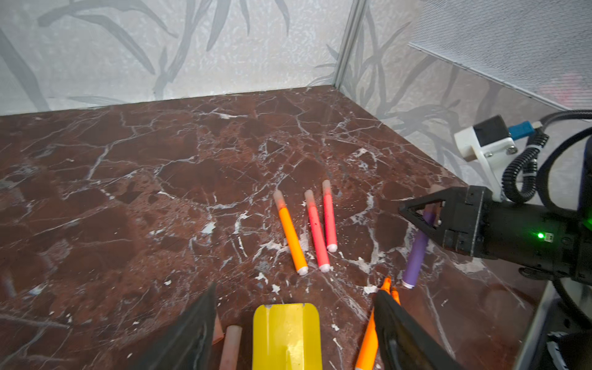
Picture-wise, is the purple pen seen at x=416, y=253 up or down from the yellow shovel seen at x=287, y=336?
up
Will a move to the left bring the gripper farther from the purple pen seen at x=416, y=253? (Y/N)
Y
To get the yellow shovel seen at x=287, y=336 over to the purple pen seen at x=416, y=253, would it have to go right or left in the image?
right
